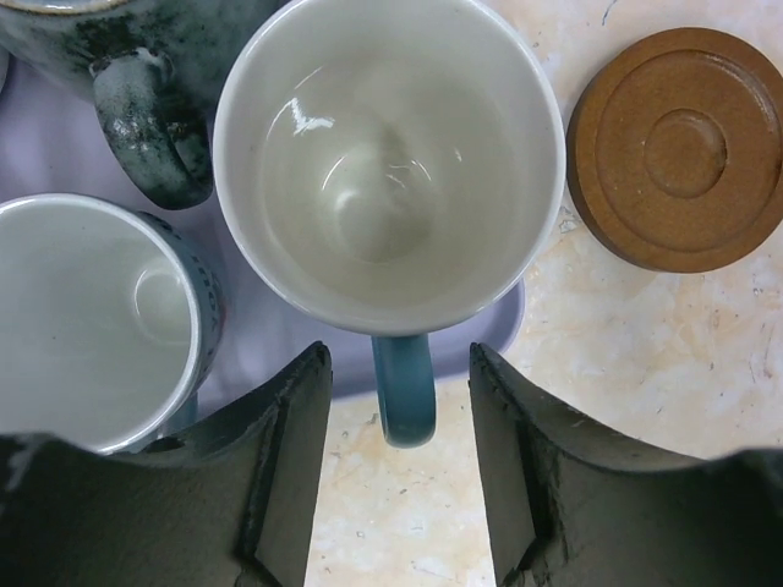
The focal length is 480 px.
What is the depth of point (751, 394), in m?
0.235
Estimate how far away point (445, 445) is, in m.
0.224
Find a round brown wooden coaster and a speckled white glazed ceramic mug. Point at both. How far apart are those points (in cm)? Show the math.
Round brown wooden coaster: pixel (675, 135), depth ≈ 21.7 cm
Speckled white glazed ceramic mug: pixel (389, 149), depth ≈ 13.8 cm
Gap across the image ≈ 13.4 cm
Depth gap = 21.7 - 13.8 = 7.9 cm
Total distance = √(gap across the image² + depth gap²) = √(13.4² + 7.9²) = 15.6 cm
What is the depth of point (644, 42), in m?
0.209
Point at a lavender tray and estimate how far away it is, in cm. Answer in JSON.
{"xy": [53, 146], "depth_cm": 20.0}
